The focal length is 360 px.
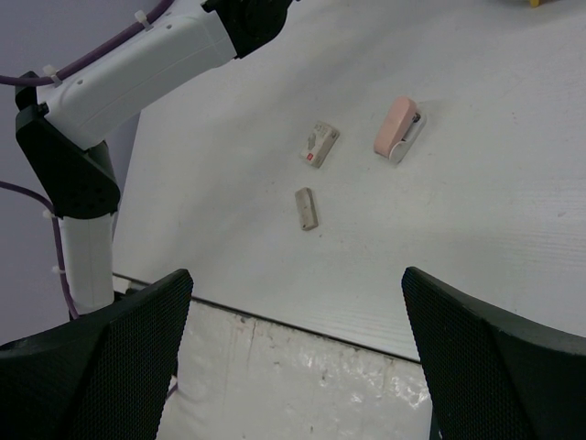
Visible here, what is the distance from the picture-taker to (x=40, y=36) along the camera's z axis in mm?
742

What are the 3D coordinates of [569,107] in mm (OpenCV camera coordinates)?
(234, -103, 310)

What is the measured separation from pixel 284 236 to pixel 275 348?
14.6 cm

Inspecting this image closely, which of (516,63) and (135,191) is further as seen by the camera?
(135,191)

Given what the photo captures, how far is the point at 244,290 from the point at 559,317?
0.37 m

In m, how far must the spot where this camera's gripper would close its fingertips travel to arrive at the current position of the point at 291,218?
0.34

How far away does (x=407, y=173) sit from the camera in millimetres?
394

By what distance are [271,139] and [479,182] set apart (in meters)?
0.31

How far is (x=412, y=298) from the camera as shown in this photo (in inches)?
5.35

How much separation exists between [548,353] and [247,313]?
47.5 cm

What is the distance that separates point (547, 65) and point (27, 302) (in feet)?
3.12

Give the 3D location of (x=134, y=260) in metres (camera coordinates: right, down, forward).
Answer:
(-0.342, 0.072, 0.738)

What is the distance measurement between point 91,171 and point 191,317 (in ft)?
0.96

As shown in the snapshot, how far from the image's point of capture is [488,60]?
14.23 inches

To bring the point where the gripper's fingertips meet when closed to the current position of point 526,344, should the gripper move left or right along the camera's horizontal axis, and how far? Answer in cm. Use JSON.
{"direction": "right", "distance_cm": 4.5}

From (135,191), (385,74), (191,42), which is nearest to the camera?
(191,42)

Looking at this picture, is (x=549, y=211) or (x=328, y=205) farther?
(x=328, y=205)

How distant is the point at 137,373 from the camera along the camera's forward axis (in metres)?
0.10

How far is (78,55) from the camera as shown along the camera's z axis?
79.6cm

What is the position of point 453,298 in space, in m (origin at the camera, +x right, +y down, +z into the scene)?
(0.045, 0.021, 0.104)

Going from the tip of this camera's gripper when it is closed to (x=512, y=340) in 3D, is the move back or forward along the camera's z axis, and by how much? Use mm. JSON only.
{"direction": "back", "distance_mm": 76}

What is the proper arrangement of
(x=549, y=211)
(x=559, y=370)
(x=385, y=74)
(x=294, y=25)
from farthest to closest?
(x=294, y=25), (x=385, y=74), (x=549, y=211), (x=559, y=370)

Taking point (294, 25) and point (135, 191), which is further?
point (135, 191)

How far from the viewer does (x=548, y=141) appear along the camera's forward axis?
315 millimetres

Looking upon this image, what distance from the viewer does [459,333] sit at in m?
0.10

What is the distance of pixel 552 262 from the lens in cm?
29.6

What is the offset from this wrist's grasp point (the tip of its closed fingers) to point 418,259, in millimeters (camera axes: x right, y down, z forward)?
(123, 17, 219)
